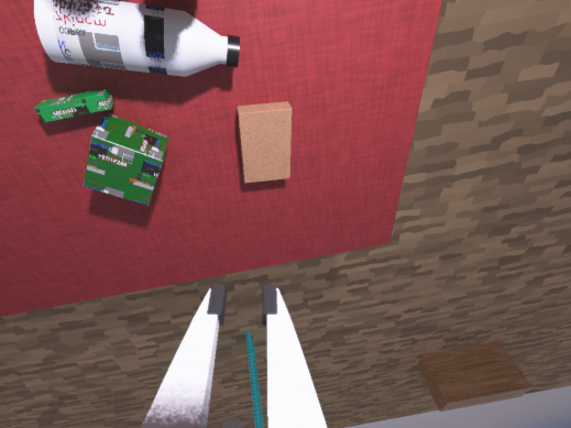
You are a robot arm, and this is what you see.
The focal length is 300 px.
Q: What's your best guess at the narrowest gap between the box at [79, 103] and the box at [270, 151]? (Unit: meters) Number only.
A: 0.153
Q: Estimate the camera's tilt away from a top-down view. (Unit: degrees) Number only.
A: 40
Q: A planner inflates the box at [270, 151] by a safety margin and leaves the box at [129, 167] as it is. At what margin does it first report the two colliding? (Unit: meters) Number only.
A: 0.098
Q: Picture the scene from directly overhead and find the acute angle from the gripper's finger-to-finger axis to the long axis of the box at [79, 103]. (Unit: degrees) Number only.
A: 8
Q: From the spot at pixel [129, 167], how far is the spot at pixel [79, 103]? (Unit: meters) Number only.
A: 0.090
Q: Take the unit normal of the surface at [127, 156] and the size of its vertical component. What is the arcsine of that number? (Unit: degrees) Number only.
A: 90
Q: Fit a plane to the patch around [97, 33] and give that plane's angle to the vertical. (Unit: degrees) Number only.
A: 79
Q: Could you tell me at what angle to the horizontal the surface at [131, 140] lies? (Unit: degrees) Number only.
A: 90
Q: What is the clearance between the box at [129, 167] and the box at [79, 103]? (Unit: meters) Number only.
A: 0.009
